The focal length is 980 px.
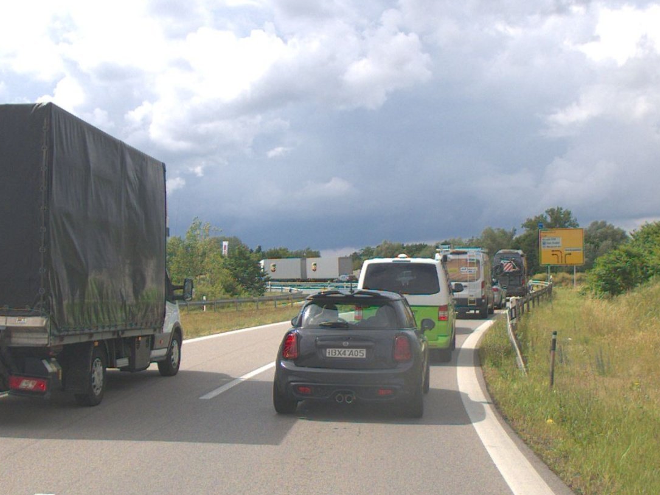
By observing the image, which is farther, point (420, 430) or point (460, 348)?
point (460, 348)

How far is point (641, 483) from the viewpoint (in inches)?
284

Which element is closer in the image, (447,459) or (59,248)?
(447,459)

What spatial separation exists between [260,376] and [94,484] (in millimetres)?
8518

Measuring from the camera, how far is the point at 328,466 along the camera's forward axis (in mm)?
8145

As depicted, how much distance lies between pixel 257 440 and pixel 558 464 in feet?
9.38

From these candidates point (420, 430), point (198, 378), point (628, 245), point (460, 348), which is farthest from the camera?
point (628, 245)

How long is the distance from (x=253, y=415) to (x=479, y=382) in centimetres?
496

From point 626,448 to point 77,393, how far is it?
6123 mm

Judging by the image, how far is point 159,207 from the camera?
1501 centimetres

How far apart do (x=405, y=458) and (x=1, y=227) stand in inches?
178

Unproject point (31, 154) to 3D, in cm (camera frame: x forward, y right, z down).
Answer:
(971, -297, -88)

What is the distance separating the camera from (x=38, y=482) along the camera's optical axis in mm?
7535

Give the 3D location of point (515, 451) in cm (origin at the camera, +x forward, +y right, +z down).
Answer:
(902, 171, 179)

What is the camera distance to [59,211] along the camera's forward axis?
409 inches

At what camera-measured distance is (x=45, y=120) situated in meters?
10.0

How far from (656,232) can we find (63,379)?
57.4 meters

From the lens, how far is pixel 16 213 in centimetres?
959

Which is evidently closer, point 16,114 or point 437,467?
point 437,467

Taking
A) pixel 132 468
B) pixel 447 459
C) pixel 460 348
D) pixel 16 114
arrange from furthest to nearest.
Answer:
pixel 460 348
pixel 16 114
pixel 447 459
pixel 132 468

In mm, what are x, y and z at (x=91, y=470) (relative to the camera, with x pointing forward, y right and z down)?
(7966, -1953, 1744)

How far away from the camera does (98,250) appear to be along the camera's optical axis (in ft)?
38.1

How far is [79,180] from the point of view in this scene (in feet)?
35.3
